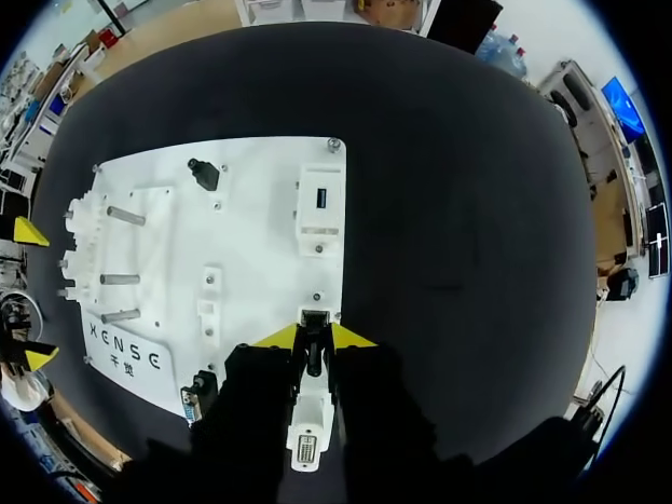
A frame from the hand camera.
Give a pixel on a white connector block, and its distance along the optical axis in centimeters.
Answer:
(318, 213), 13.4 centimeters
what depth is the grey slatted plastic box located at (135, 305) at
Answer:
This image doesn't seem to have a grey slatted plastic box in it.
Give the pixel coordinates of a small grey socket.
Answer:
(314, 318)
